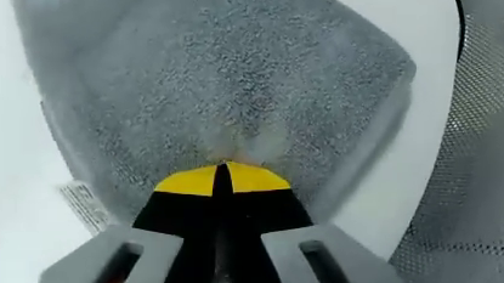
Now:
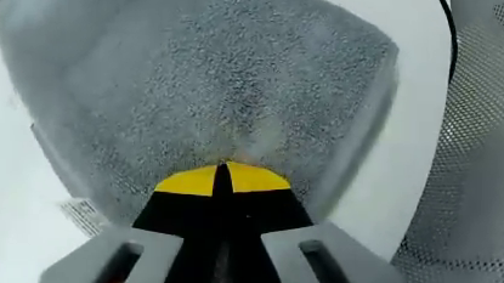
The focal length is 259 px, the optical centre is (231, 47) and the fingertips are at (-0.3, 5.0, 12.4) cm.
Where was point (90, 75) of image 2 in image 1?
[103, 61]
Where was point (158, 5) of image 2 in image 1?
out of view
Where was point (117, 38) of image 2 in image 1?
[133, 24]
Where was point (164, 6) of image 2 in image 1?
out of view
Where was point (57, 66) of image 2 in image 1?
[71, 48]
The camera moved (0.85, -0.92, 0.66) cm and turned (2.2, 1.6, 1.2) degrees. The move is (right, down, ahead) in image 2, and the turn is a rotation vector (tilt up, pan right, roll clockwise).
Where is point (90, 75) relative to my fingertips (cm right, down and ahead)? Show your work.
In image 1: (103, 61)
Lens distortion: too large to triangulate
Depth ≈ 14.3 cm
Right of the camera ≈ -8.8 cm
Down from the camera ≈ 1.8 cm
Offset = (right, down, depth) - fingertips = (-8.8, 1.8, 14.3) - (-0.3, 5.0, 12.4) = (-8.5, -3.2, 1.9) cm
Would closing now pinch that exact spot? no
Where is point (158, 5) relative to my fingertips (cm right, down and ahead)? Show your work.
In image 1: out of view, so can't triangulate
Depth ≈ 17.0 cm
Right of the camera ≈ -5.0 cm
Down from the camera ≈ -2.9 cm
Offset = (right, down, depth) - fingertips = (-5.0, -2.9, 17.0) - (-0.3, 5.0, 12.4) = (-4.7, -7.9, 4.6) cm
Would closing now pinch that exact spot? no
